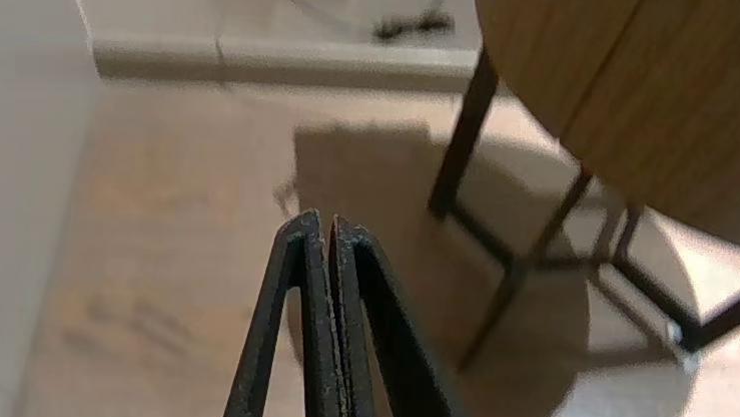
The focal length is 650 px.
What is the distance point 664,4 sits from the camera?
1.103 feet

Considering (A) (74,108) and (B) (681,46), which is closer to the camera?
(B) (681,46)

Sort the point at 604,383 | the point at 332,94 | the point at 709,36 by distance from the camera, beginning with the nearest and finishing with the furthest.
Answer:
the point at 709,36
the point at 604,383
the point at 332,94

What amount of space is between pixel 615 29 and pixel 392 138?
0.719m

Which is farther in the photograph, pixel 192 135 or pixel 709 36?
pixel 192 135

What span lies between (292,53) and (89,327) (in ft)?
1.757

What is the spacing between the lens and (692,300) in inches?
38.56

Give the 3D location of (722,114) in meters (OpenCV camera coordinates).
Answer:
(0.171, -0.045, 0.354)

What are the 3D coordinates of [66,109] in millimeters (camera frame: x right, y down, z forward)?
(-427, -141, 878)

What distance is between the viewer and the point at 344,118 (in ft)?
3.586

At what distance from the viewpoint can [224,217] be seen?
971 millimetres

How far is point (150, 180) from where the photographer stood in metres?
0.991

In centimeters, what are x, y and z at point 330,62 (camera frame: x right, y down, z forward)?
(-6.8, -23.6, 108.2)

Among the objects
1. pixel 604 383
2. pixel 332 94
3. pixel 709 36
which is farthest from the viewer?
pixel 332 94

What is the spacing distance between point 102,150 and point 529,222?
0.672m

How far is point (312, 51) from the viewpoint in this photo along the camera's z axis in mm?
1073

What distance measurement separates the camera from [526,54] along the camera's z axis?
0.435 metres

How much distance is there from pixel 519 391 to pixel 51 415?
61.6cm

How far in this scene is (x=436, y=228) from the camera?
0.996 meters

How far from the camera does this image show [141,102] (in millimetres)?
1072

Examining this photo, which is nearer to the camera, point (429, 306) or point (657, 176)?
point (657, 176)

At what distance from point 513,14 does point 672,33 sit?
0.111m

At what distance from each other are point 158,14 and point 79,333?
0.497 meters
